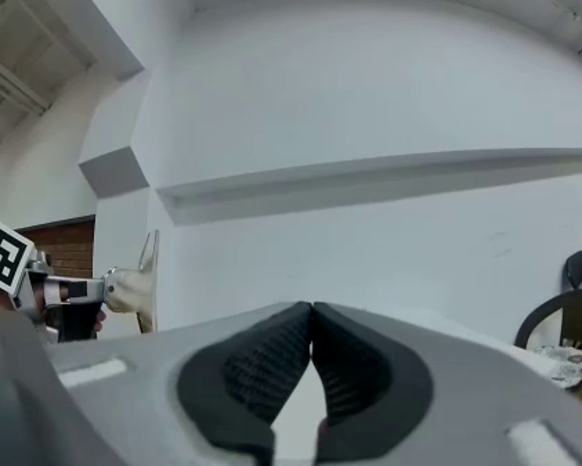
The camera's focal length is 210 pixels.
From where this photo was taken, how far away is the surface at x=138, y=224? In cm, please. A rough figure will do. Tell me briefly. Somewhere near 86 centimetres.
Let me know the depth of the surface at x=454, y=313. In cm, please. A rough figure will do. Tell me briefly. Estimated at 81 centimetres.
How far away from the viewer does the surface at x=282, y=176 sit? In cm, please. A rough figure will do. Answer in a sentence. It's about 90 centimetres away.
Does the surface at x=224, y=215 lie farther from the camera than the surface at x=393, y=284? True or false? True.
